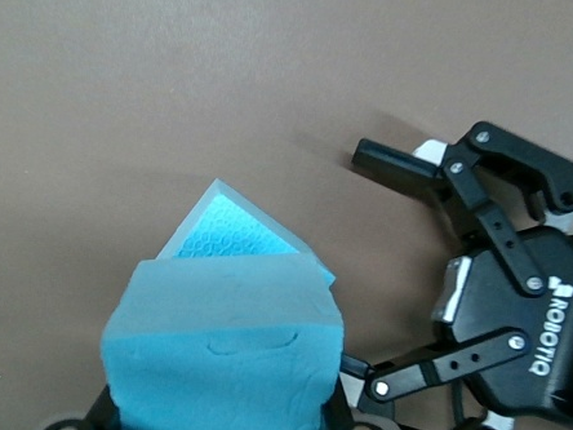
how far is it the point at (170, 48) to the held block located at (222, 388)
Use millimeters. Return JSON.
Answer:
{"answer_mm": 171}
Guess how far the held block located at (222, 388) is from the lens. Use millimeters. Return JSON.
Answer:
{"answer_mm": 128}
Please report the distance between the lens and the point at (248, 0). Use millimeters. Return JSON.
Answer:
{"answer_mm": 239}
